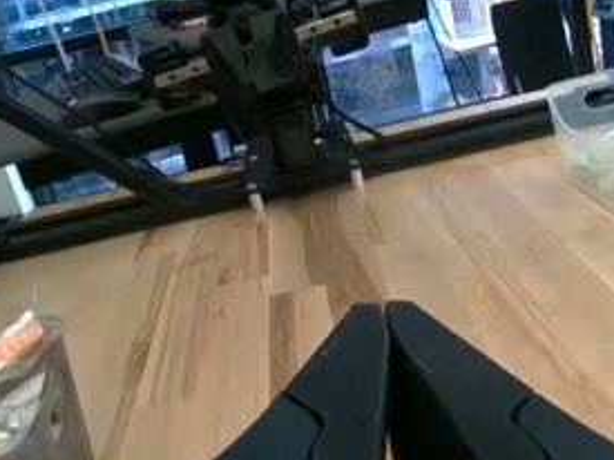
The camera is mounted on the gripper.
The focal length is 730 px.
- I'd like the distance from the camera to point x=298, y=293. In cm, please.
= 55.0
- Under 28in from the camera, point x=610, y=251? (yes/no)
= Yes.
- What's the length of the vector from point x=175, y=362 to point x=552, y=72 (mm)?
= 3459
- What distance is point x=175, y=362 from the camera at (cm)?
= 49.7
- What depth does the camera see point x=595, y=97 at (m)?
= 0.634
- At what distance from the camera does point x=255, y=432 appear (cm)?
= 6.6
